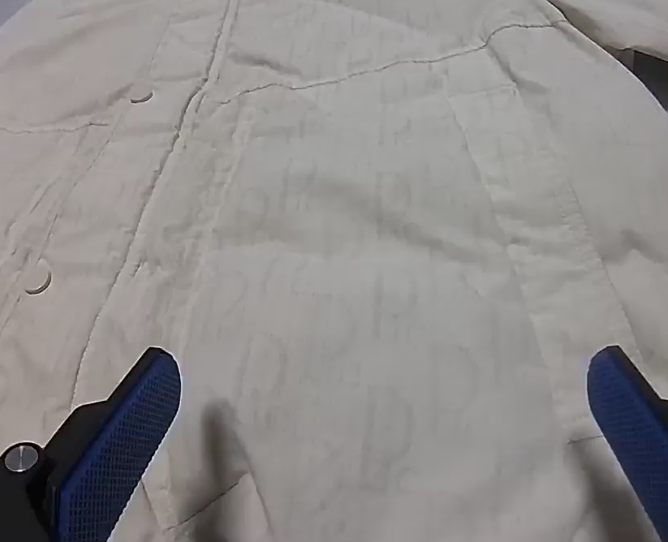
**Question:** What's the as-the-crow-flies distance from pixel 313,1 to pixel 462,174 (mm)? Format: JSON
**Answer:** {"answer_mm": 193}

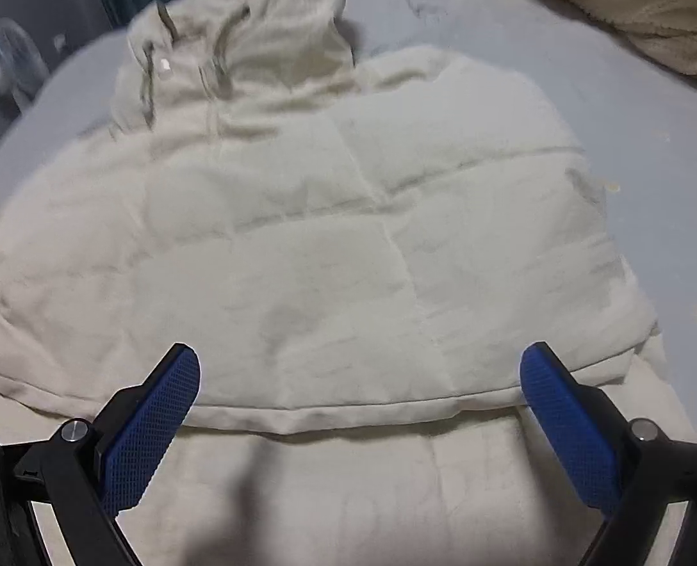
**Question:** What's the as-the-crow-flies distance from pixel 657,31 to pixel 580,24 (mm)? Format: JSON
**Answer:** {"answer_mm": 115}

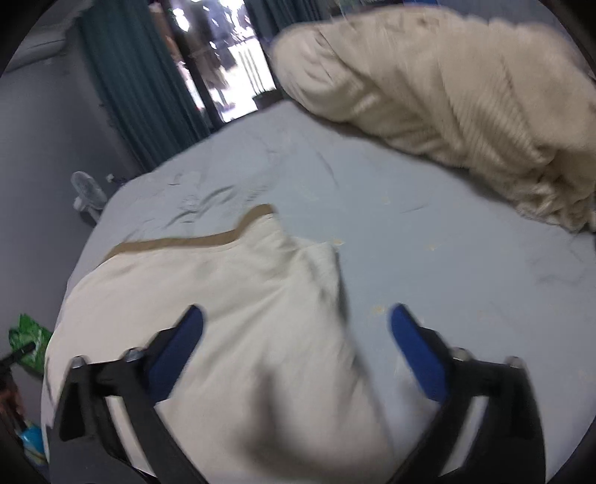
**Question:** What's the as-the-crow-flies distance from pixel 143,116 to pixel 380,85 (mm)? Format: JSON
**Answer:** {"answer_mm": 2292}

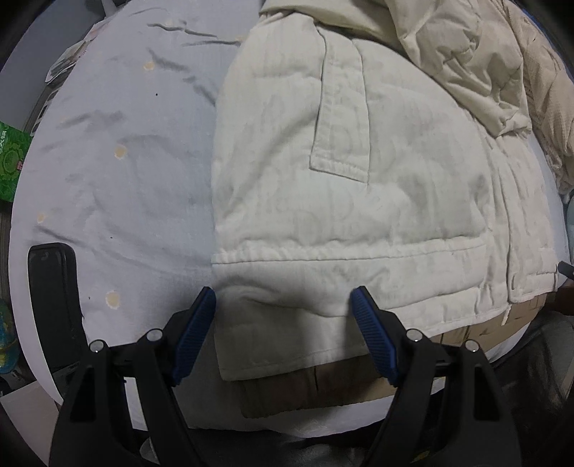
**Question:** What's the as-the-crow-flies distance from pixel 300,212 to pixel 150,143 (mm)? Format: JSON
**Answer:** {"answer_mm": 113}

